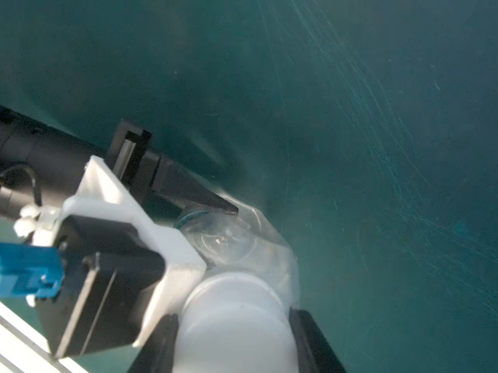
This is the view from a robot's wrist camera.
Distance from the claw tips to the white cap seen at column 235, row 372 is estimated at 0.015 metres.
